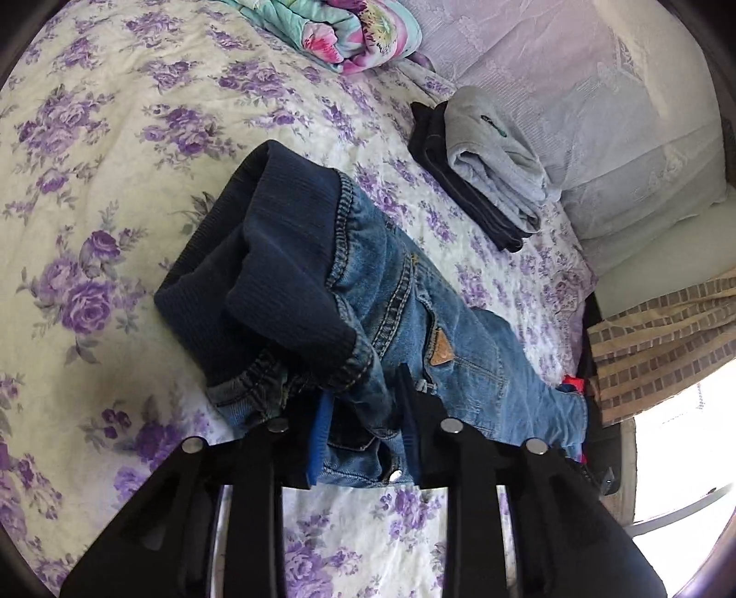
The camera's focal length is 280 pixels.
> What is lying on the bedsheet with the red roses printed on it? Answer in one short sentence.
The roses on the sheet are purple, not red, and clothes are lying on it.
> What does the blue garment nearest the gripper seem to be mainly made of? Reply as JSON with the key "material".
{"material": "denim"}
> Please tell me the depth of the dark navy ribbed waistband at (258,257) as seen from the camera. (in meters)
It's about 0.083 meters away.
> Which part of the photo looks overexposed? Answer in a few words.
The lower right, beside the curtain
